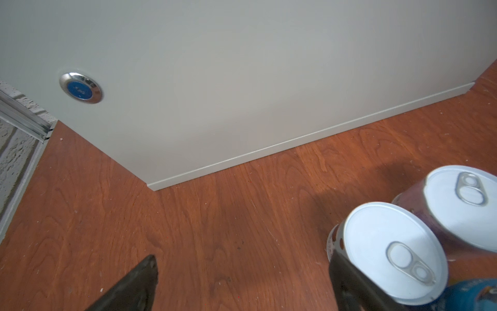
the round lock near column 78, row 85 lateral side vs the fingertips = left
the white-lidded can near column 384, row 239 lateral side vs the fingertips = right
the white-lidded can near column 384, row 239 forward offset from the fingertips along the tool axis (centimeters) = 4.7
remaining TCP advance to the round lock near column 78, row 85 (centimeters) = 9.4
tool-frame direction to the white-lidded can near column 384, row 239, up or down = down
